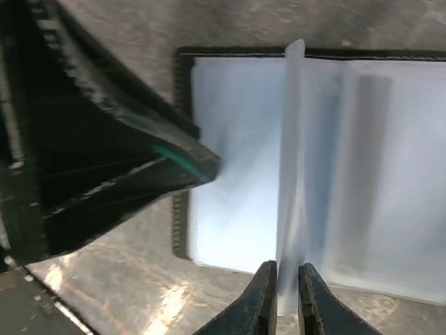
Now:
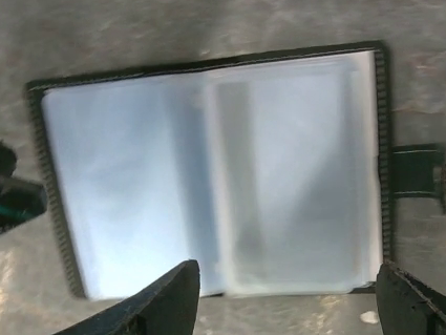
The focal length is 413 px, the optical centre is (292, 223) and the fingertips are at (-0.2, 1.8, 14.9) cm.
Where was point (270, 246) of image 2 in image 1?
[375, 243]
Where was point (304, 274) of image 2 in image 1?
[405, 278]
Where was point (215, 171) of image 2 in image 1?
[339, 159]
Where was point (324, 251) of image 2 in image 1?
[431, 259]
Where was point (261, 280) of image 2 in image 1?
[359, 275]
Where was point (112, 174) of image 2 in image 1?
[236, 148]
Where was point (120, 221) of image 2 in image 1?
[234, 193]
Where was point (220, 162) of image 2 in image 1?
[346, 151]
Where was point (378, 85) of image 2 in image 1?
out of view
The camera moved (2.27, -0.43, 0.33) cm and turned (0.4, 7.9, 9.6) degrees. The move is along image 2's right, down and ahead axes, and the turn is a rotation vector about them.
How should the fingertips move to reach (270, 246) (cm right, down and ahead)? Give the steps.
In image 1: (375, 243)
Lens distortion: small
Without the rotation = (375, 243) rotated by (-0.4, -7.9, -9.6) degrees = (320, 236)
Shift in x = 320 - 270 = 50 px
Pixels from centre = 320 - 292 = 28 px
Depth = (focal length · move right - pixels from centre · move ahead) / shift = (413 · 2.27 - 28 · 0.33) / 50 = (937.51 - 9.24) / 50 = 928.27 / 50 = 18.6 cm
Right of the camera = (x - centre x) · depth / focal length = (270 - 292) · 18.6 / 413 = -1.0 cm
Down from the camera = (y - centre y) · depth / focal length = (246 - 223) · 18.6 / 413 = 1.0 cm
Offset = (right, down, depth) - fingertips = (-1.0, 1.0, 18.6) - (-0.2, 1.8, 14.9) = (-0.8, -0.8, 3.7) cm
Would closing now pinch that exact spot? no
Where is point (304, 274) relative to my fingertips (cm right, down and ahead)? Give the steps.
In image 1: (405, 278)
Lens distortion: small
Without the rotation = (405, 278) rotated by (-0.4, -7.9, -9.6) degrees = (353, 265)
Shift in x = 353 - 304 = 49 px
Pixels from centre = 353 - 292 = 61 px
Depth = (focal length · move right - pixels from centre · move ahead) / shift = (413 · 2.27 - 61 · 0.33) / 49 = (937.51 - 20.13) / 49 = 917.38 / 49 = 18.7 cm
Right of the camera = (x - centre x) · depth / focal length = (304 - 292) · 18.7 / 413 = 0.5 cm
Down from the camera = (y - centre y) · depth / focal length = (274 - 223) · 18.7 / 413 = 2.3 cm
Offset = (right, down, depth) - fingertips = (0.5, 2.3, 18.7) - (-0.2, 1.8, 14.9) = (0.7, 0.5, 3.8) cm
Would closing now pinch that exact spot? no
